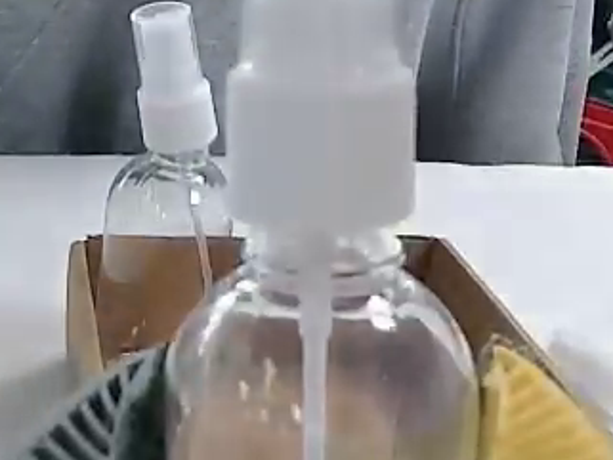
Operator: Distance between the spot at pixel (180, 96) and the spot at pixel (529, 432) please
[cm] Tell me briefly.
Robot: As the crow flies, the spot at pixel (180, 96) to the spot at pixel (529, 432) is 17.5cm.
Operator: Need to know if the spot at pixel (180, 96) is further from the camera than the spot at pixel (293, 88). Write 1 for yes and 0 for no.
Robot: 1
Operator: Need depth of the spot at pixel (363, 331) from the camera. [cm] Tell me briefly.
Robot: From the lens, the spot at pixel (363, 331) is about 10.6cm away.
Operator: In this picture, how far from the camera is the spot at pixel (201, 256)? [cm] Tell me briefly.
Robot: The spot at pixel (201, 256) lies at roughly 28.8cm from the camera.
Operator: what's the real distance the spot at pixel (289, 226) to the spot at pixel (201, 256)
[cm] Tell me briefly.
Robot: The distance of the spot at pixel (289, 226) from the spot at pixel (201, 256) is about 19.1cm.
